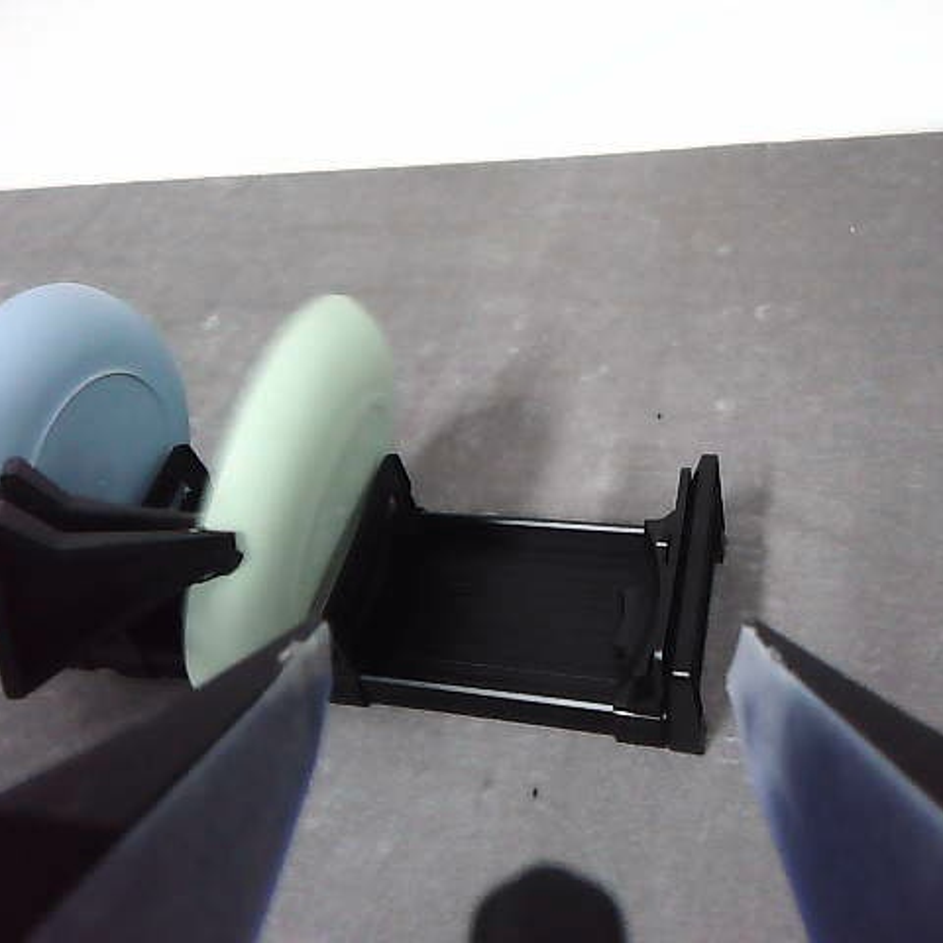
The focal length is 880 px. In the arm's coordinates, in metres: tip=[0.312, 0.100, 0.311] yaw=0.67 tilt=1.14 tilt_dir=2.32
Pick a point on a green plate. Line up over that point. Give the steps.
Green plate: pixel (281, 492)
Where the gripper would land: below the image
Gap right in the image ≈ -0.114 m
Gap up in the image ≈ 0.145 m
Image right, in the arm's axes = (cos(yaw), sin(yaw)) = (cos(0.67), sin(0.67)) = (0.784, 0.621)
Image up, in the arm's axes = (-sin(yaw), cos(yaw)) = (-0.621, 0.784)
Move = gap right * image right + gap up * image up = -0.114 * (0.784, 0.621) + 0.145 * (-0.621, 0.784) = (-0.179, 0.043) m
Goal = tip + move = (0.312, 0.100) + (-0.179, 0.043) = (0.133, 0.143) m
Length of the move = sqrt((-0.179)^2 + 0.043^2) = 0.184 m
Lined up already (within 0.02 m)? 0.184 >= 0.02, so no
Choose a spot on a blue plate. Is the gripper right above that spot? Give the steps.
Blue plate: pixel (50, 403)
Where the gripper would land: below the image
Gap right in the image ≈ -0.235 m
Gap up in the image ≈ 0.214 m
Image right, in the arm's axes = (cos(yaw), sin(yaw)) = (cos(0.67), sin(0.67)) = (0.784, 0.621)
Image up, in the arm's axes = (-sin(yaw), cos(yaw)) = (-0.621, 0.784)
Move = gap right * image right + gap up * image up = -0.235 * (0.784, 0.621) + 0.214 * (-0.621, 0.784) = (-0.317, 0.022) m
Goal = tip + move = (0.312, 0.100) + (-0.317, 0.022) = (-0.005, 0.122) m
Length of the move = sqrt((-0.317)^2 + 0.022^2) = 0.318 m
Lined up (within 0.02 m)? 0.318 >= 0.02, so no
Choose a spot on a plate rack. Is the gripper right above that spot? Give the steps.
Plate rack: pixel (539, 590)
Where the gripper would land: below the image
Gap right in the image ≈ -0.043 m
Gap up in the image ≈ 0.207 m
Image right, in the arm's axes = (cos(yaw), sin(yaw)) = (cos(0.67), sin(0.67)) = (0.784, 0.621)
Image up, in the arm's axes = (-sin(yaw), cos(yaw)) = (-0.621, 0.784)
Move = gap right * image right + gap up * image up = -0.043 * (0.784, 0.621) + 0.207 * (-0.621, 0.784) = (-0.162, 0.136) m
Goal = tip + move = (0.312, 0.100) + (-0.162, 0.136) = (0.150, 0.236) m
Length of the move = sqrt((-0.162)^2 + 0.136^2) = 0.212 m
Lined up (within 0.02 m)? 0.212 >= 0.02, so no
